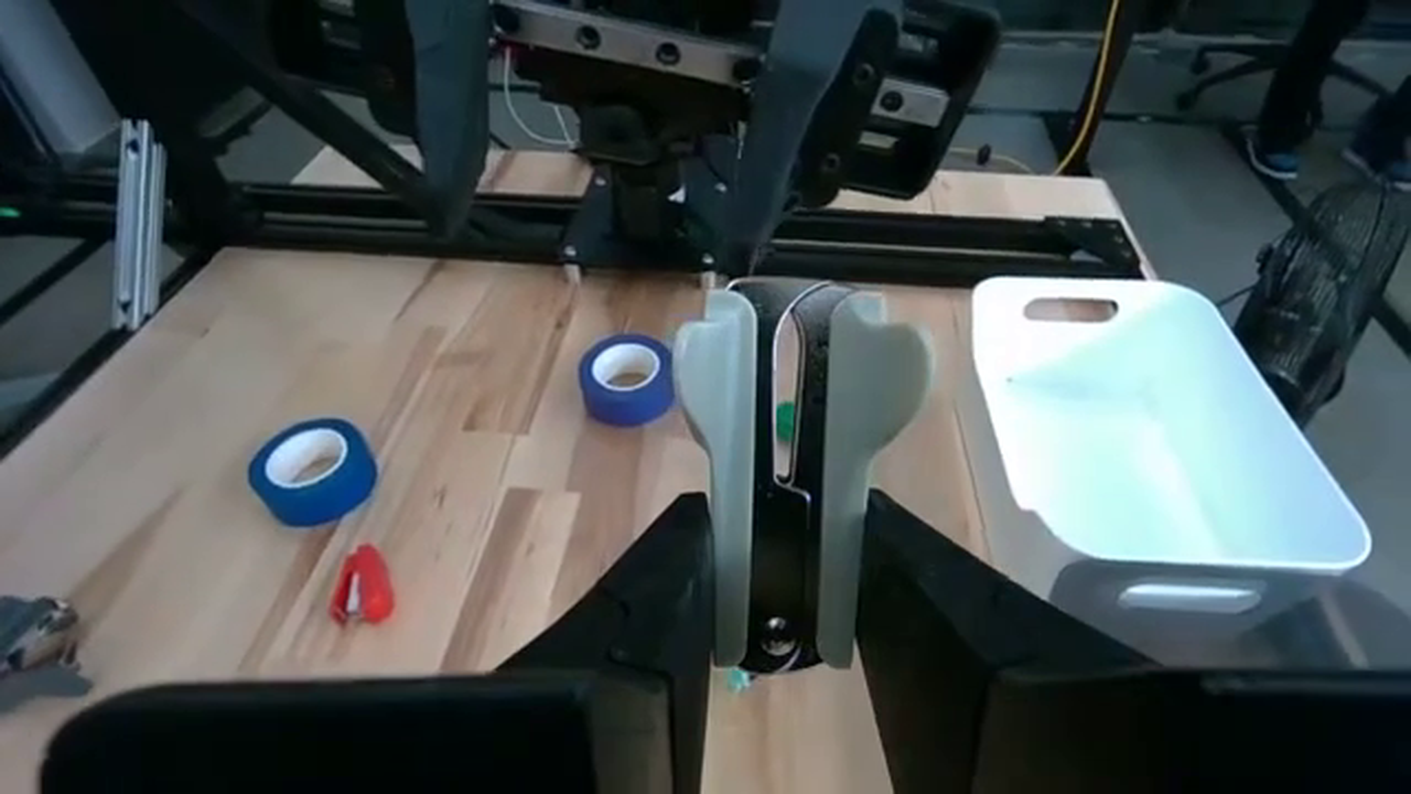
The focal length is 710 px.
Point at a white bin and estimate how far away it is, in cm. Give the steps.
Position in the image: (1173, 519)
Edge pixels: (996, 279), (1238, 629)
Span in pixels = sqrt((1238 - 996)^2 + (629 - 279)^2) = 426 px
Physical span ≈ 22.0 cm
Distance = focal length * physical span / span in pixels = 710 * 22.0 / 426 = 36.7 cm
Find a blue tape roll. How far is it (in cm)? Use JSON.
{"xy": [305, 495], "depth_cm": 38.9}
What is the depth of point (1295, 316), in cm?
137.5
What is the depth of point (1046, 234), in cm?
57.5
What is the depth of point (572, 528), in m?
0.402
